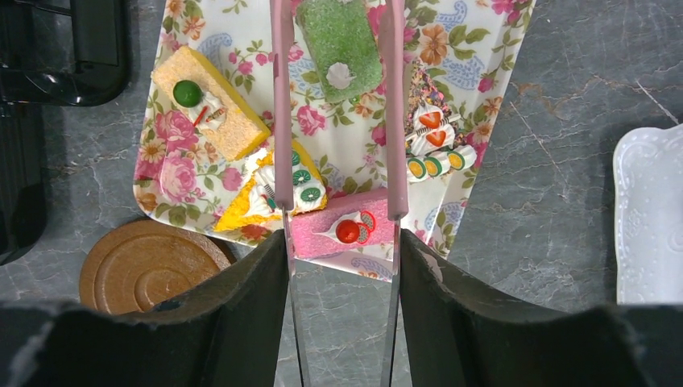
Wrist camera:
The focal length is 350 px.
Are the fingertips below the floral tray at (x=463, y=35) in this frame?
yes
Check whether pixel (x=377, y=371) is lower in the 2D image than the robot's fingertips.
yes
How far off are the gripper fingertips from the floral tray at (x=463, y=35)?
roughly 163 mm
